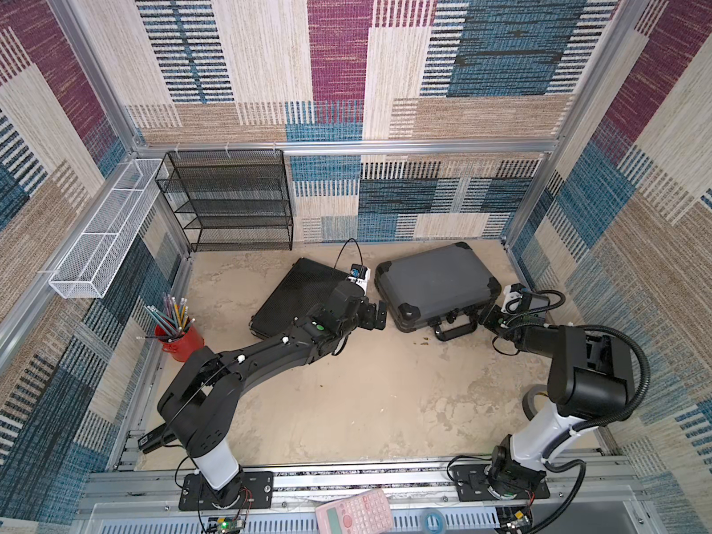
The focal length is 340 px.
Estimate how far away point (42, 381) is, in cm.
65.8
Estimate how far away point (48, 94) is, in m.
0.68
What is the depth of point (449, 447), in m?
0.81
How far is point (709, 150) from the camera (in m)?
0.59
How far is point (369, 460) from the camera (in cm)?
79.8
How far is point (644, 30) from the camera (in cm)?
71.3
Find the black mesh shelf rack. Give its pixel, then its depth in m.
(220, 200), 1.113 m
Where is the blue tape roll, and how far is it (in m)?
(434, 522), 0.712 m
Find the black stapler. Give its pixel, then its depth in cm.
(167, 432), 79.7 cm
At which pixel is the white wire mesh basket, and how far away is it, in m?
(91, 265), 0.721 m
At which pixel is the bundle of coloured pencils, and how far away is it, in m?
(179, 322), 0.902 m
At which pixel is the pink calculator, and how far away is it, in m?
(368, 513), 0.710 m
